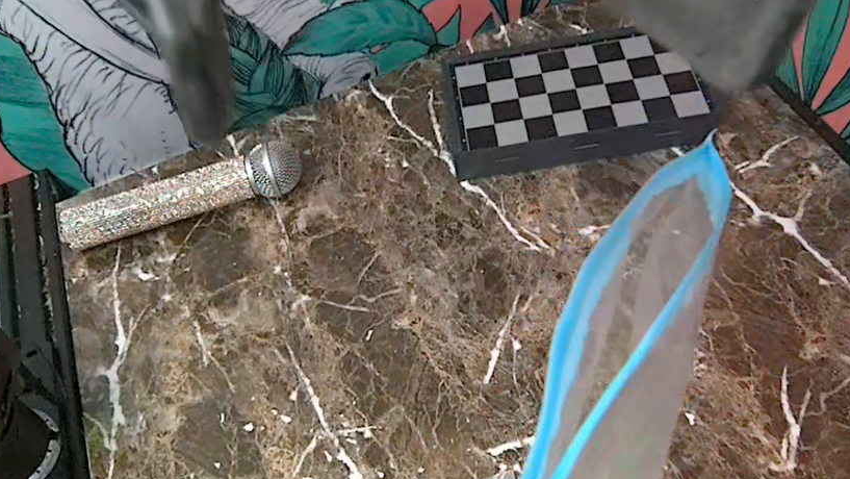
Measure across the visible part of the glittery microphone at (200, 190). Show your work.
Actual size ~ 23.7 cm
Edges: (60, 233), (299, 161)
Apparent size = sqrt((299 - 60)**2 + (233 - 161)**2) = 250 px
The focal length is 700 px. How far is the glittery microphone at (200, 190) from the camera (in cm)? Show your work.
Distance = focal length * actual size / apparent size = 700 * 23.7 / 250 = 66.4 cm
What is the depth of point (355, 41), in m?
0.784
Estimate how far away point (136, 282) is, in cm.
65.9
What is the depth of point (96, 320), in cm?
64.4
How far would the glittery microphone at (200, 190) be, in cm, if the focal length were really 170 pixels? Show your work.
Distance = focal length * actual size / apparent size = 170 * 23.7 / 250 = 16.1 cm
